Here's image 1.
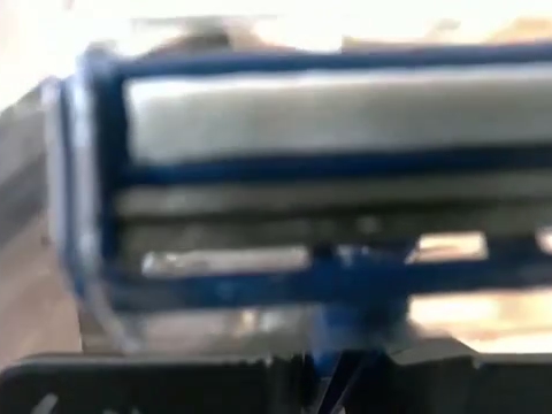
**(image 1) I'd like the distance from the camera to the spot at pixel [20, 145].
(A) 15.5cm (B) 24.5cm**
(A)

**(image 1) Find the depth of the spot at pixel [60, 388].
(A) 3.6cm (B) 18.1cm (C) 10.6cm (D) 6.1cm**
(A)

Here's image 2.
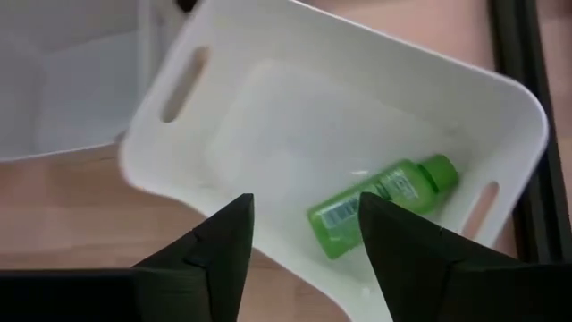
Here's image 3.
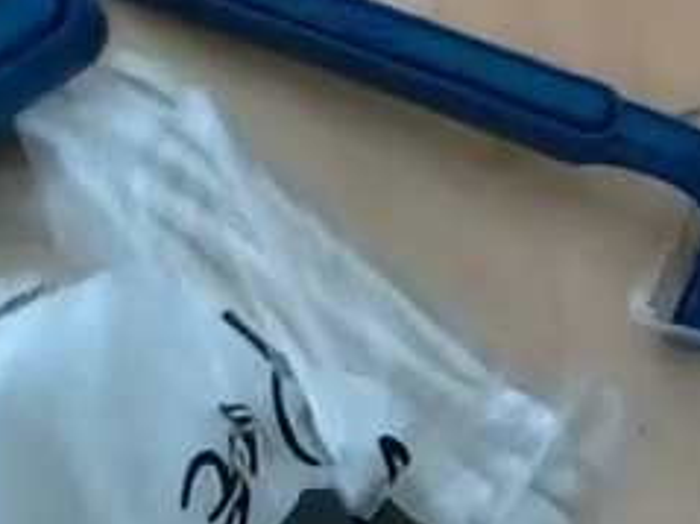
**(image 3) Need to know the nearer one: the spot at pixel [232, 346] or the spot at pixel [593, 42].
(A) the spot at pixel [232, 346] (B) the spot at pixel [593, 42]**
(A)

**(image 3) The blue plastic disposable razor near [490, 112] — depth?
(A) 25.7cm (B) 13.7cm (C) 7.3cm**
(B)

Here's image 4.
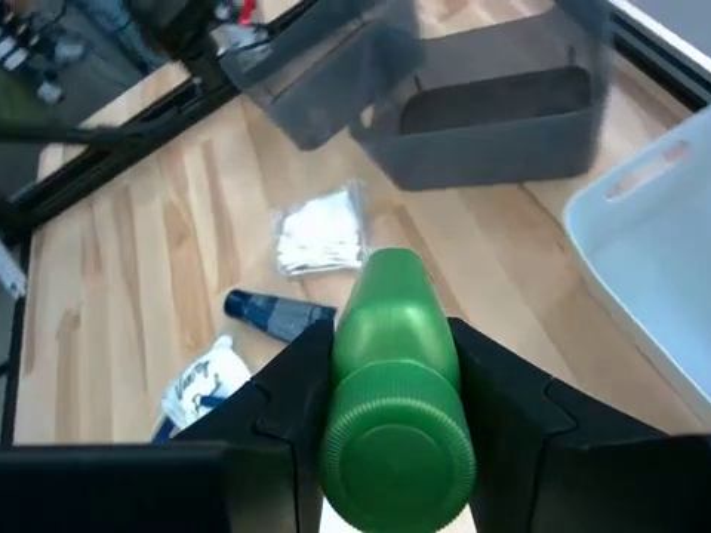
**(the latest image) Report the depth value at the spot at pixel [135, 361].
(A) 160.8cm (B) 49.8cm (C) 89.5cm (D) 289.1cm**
(B)

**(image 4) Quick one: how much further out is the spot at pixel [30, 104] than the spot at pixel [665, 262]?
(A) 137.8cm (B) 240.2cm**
(A)

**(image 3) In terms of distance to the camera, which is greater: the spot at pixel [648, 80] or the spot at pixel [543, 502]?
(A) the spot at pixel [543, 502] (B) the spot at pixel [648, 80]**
(B)

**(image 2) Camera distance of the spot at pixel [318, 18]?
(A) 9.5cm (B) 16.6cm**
(B)

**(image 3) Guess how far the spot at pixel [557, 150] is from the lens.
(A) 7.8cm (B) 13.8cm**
(B)

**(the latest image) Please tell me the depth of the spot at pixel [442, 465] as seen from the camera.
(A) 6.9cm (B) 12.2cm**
(A)

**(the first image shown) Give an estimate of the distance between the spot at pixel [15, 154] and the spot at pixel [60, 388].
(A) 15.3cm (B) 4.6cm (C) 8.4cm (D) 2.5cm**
(A)

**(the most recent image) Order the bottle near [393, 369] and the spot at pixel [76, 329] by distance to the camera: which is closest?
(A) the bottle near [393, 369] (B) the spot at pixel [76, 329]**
(A)

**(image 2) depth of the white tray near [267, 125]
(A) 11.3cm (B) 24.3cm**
(B)

